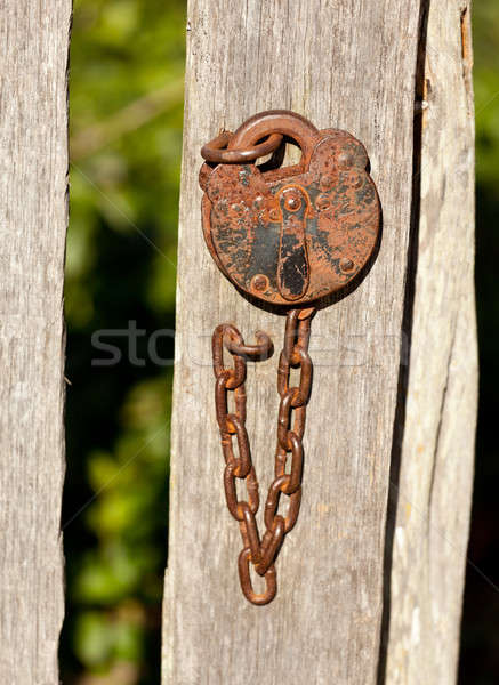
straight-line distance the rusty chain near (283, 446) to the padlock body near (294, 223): 10 centimetres
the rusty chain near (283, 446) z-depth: 53 centimetres
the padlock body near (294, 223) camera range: 50 centimetres
